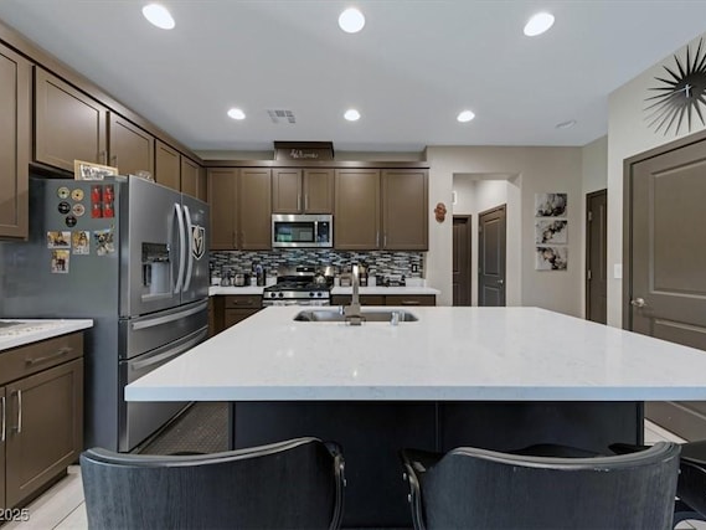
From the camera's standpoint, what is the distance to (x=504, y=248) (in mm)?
4844

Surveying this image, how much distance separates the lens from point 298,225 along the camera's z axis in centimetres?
429

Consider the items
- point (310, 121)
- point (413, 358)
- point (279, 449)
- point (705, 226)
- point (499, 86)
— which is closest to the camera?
point (279, 449)

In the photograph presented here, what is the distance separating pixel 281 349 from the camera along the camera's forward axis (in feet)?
4.11

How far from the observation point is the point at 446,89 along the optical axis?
2.95 metres

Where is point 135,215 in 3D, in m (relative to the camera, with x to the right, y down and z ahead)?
(-1.36, -0.31, 2.21)

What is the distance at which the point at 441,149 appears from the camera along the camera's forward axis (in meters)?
4.34

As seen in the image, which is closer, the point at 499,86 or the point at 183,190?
the point at 499,86

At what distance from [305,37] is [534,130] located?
9.13 ft

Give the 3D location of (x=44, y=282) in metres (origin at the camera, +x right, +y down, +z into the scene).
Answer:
(-1.85, 0.10, 2.12)

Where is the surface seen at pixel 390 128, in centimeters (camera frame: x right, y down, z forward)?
(41, -148, 380)

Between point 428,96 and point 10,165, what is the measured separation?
292 centimetres

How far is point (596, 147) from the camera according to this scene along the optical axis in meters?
4.06

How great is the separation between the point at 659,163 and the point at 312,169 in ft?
10.8

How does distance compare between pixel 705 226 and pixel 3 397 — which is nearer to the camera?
pixel 3 397

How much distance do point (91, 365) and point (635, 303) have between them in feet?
12.8

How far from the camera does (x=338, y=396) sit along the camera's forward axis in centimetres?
89

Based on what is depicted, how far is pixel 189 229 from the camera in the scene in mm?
2802

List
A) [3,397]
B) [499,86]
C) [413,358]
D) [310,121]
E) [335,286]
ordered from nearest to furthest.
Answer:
[413,358], [3,397], [499,86], [310,121], [335,286]

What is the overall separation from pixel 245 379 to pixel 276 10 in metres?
2.08

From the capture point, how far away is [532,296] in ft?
14.2

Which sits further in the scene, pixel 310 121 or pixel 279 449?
pixel 310 121

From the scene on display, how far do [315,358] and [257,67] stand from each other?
2.40 metres
